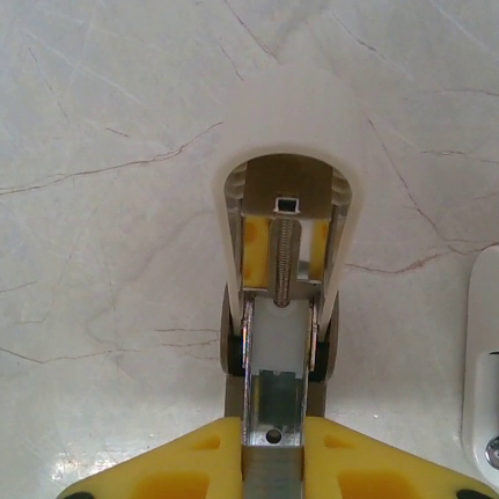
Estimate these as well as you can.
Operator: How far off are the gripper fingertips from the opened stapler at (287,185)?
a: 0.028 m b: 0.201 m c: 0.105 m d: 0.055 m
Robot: d
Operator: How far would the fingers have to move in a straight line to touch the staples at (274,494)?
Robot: 0.010 m
